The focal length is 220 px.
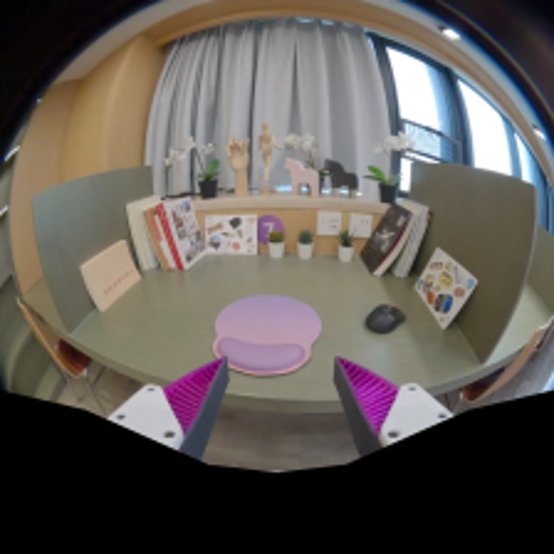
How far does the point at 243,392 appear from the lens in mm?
309

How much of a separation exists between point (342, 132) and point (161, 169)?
102.5cm

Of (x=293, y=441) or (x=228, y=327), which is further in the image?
(x=293, y=441)

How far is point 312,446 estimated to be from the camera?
764mm

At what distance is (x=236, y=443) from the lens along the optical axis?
778 mm

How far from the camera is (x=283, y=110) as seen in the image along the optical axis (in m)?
0.908

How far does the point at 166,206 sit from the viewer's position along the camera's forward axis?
0.621 metres

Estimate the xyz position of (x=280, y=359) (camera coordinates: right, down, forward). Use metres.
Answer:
(0.005, 0.142, 0.351)

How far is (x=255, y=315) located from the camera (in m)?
0.485

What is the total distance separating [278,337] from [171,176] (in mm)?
1136

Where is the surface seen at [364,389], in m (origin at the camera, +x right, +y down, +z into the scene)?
(0.050, 0.064, 0.104)

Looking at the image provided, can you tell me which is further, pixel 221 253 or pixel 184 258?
pixel 221 253

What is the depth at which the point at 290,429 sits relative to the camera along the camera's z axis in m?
0.861

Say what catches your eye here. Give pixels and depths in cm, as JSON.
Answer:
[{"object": "round lilac mat", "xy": [265, 332], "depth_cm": 43.1}, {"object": "mouse", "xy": [384, 317], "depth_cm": 41.7}]

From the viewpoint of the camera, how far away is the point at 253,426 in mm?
875

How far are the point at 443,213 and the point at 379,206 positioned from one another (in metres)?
0.282

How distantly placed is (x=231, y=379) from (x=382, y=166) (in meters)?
1.136

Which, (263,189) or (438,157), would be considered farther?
(438,157)
